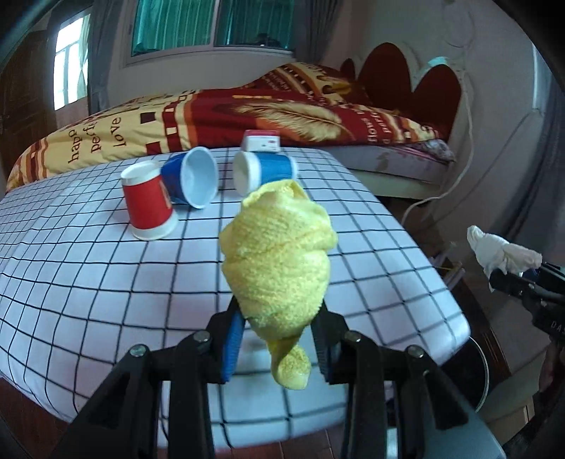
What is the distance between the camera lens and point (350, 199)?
1.113 ft

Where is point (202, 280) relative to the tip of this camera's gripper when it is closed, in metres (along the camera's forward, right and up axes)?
(0.068, -0.071, -0.003)

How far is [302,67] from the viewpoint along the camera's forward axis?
1.177 m

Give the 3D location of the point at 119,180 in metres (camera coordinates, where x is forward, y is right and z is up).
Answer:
(0.346, -0.321, 0.124)

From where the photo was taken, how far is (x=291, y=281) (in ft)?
0.284

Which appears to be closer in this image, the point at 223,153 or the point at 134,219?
the point at 134,219

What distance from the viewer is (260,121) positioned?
0.493 m

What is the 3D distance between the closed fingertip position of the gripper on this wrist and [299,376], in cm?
5.1

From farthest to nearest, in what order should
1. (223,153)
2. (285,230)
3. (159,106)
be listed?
1. (159,106)
2. (223,153)
3. (285,230)

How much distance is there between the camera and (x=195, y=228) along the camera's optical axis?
0.835 feet

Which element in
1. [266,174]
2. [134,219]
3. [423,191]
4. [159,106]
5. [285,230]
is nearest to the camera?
[285,230]

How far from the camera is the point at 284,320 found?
9.2 centimetres

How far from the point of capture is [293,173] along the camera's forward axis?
315 mm

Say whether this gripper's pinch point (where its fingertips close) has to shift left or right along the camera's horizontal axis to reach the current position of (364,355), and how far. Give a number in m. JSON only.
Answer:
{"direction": "right", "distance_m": 0.032}

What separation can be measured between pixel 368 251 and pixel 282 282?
19.5 cm

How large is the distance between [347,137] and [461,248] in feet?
2.515

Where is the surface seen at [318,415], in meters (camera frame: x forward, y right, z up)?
(0.117, 0.031, -0.126)

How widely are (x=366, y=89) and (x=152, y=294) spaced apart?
1699 mm

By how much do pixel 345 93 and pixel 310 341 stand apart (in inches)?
57.07

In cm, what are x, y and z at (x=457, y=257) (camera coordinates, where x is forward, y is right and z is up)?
(76.7, 87.2, -7.9)

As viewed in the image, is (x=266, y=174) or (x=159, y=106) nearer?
(x=266, y=174)

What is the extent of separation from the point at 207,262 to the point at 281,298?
0.149 meters

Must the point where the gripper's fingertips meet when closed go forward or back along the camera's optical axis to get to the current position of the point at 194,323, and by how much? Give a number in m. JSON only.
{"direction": "forward", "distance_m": 0.032}

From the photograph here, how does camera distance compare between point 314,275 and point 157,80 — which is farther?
point 157,80

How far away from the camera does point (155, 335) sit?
14.8 cm

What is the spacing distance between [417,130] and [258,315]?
88.9 cm

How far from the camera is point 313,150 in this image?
1.730ft
